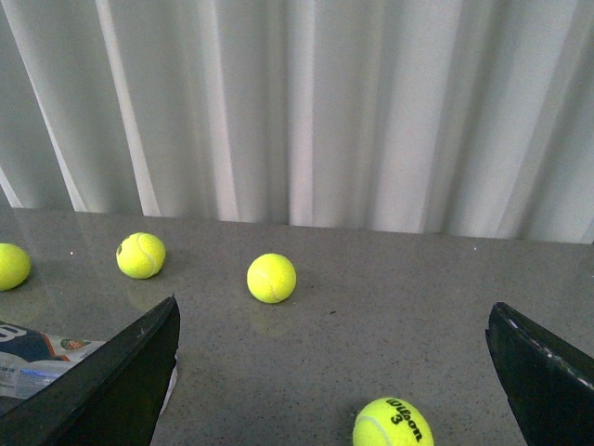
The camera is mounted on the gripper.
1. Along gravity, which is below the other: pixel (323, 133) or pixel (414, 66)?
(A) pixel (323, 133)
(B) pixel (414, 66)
(A)
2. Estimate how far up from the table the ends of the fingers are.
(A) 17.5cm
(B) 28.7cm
(B)
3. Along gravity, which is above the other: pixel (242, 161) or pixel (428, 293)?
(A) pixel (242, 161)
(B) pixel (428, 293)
(A)
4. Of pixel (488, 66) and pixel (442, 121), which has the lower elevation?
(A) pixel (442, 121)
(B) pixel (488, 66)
(A)
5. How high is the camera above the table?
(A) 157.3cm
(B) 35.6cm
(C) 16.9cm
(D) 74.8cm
(B)
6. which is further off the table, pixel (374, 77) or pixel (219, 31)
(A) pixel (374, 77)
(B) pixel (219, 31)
(B)
